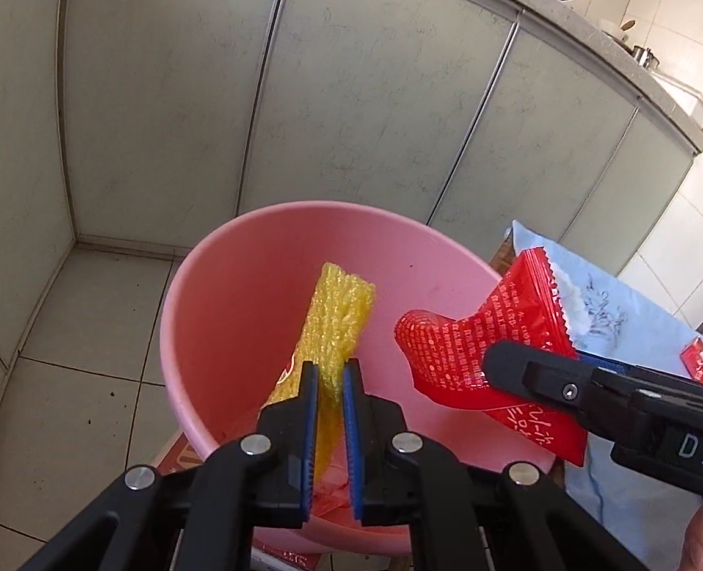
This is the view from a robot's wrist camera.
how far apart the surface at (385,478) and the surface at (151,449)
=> about 60.8 cm
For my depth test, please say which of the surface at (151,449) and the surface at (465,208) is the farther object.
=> the surface at (465,208)
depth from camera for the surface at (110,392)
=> about 55.4 cm
